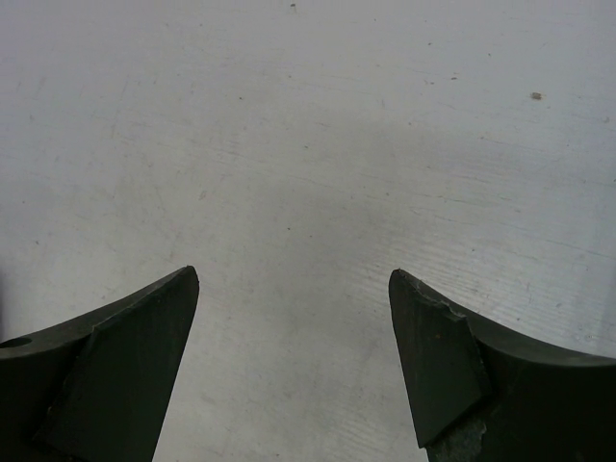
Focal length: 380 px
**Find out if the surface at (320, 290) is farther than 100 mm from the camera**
Yes

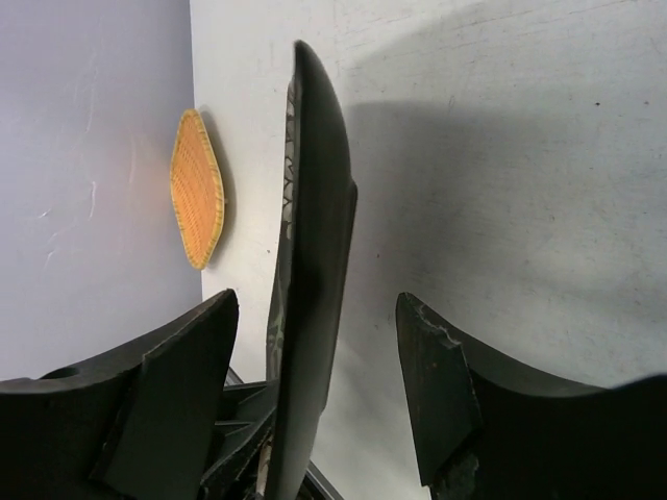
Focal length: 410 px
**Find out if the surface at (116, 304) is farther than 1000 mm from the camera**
No

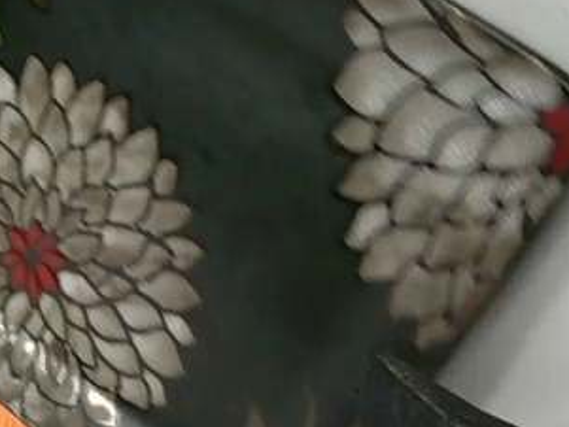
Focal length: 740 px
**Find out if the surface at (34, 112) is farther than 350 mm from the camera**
No

